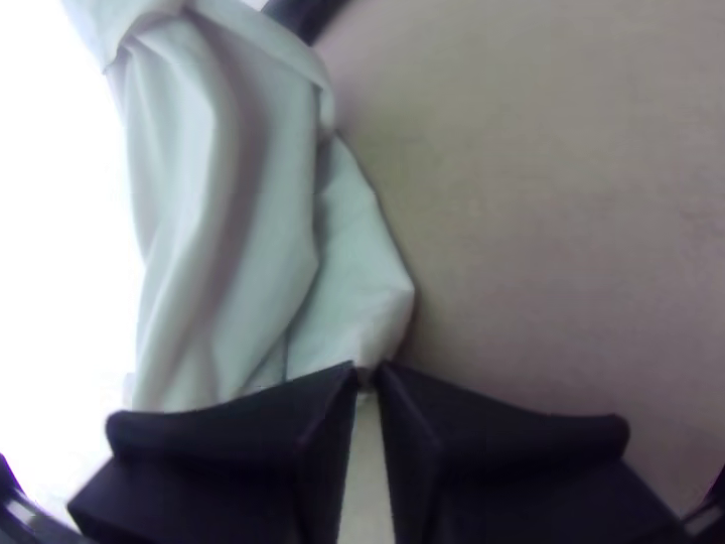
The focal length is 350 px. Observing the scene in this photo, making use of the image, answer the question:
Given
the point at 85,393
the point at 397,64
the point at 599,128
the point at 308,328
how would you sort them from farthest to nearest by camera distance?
the point at 85,393, the point at 397,64, the point at 308,328, the point at 599,128

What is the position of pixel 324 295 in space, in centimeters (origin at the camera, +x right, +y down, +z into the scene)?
(-1.5, 0.9, 13.6)

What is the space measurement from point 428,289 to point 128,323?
18.73 inches

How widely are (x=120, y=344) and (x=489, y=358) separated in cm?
50.4

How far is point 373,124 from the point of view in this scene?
170mm

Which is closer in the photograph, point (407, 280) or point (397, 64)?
point (407, 280)

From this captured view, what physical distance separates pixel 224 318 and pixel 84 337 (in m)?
0.422

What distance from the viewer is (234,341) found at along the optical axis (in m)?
0.136

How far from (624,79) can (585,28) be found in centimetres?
3.9

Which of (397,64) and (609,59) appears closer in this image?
(609,59)

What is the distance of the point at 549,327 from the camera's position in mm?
89

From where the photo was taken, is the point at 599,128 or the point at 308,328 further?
the point at 308,328

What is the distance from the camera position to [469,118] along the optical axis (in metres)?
0.131

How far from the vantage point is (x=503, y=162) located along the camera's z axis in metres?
0.115

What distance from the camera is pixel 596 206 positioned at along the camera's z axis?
0.290 ft

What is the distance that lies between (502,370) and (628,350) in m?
0.038

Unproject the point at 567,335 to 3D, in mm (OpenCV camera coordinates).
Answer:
(58, 18, 85)

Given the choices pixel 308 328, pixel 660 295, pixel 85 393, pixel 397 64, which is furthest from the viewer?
pixel 85 393

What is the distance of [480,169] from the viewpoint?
0.120 metres

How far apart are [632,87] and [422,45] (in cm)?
12.3

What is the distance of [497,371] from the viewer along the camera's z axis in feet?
0.311

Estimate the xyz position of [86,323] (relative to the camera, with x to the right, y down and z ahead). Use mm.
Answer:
(-399, 72, 380)

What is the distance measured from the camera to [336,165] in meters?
0.162
